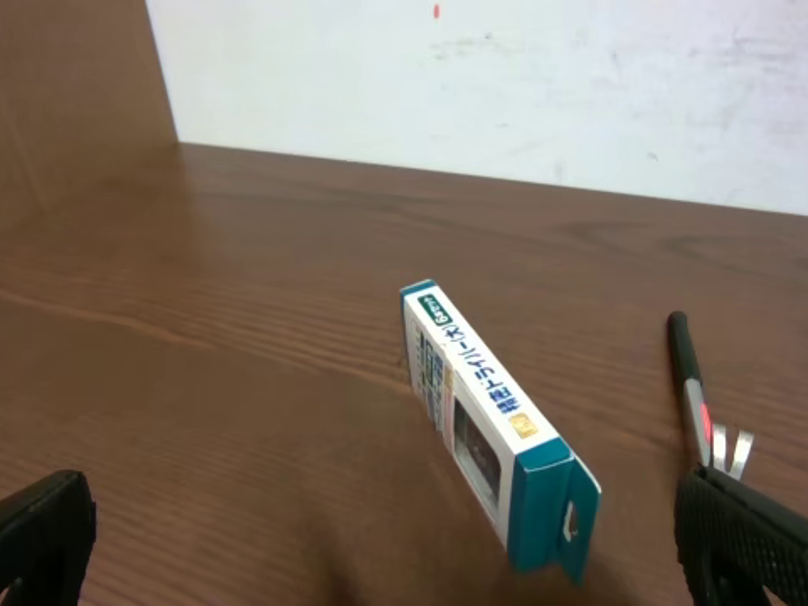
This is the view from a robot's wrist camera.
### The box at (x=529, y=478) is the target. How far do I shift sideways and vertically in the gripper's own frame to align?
4.8 cm right; 7.8 cm down.

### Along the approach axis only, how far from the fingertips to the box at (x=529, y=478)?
Approximately 8.5 cm.

